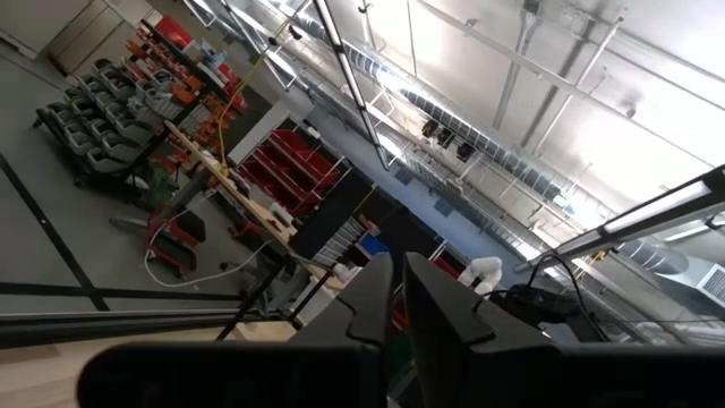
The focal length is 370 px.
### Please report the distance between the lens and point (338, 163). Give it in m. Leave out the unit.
4.515

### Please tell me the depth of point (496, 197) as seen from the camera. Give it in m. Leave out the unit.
4.074

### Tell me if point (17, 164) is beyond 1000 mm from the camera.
yes

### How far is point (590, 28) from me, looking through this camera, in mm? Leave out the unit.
2078

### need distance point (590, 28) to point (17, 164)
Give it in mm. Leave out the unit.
3375

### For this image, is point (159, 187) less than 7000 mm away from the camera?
yes

